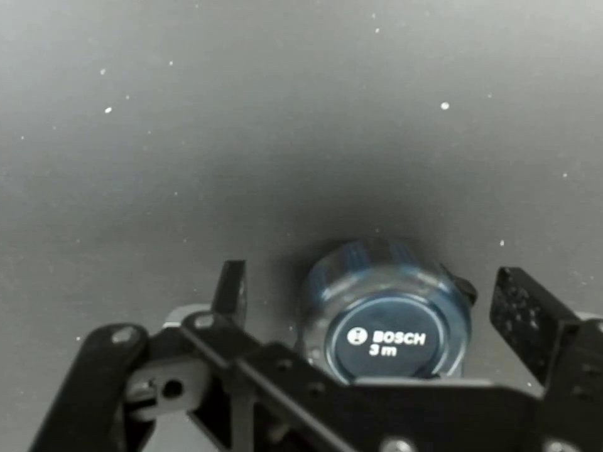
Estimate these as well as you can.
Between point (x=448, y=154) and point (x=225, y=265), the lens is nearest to point (x=225, y=265).
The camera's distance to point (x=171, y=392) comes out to 11 cm.
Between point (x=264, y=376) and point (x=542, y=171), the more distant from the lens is point (x=542, y=171).
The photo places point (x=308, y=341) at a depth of 16 cm.
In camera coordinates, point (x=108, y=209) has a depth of 18 cm.
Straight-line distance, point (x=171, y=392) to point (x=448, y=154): 13 cm.
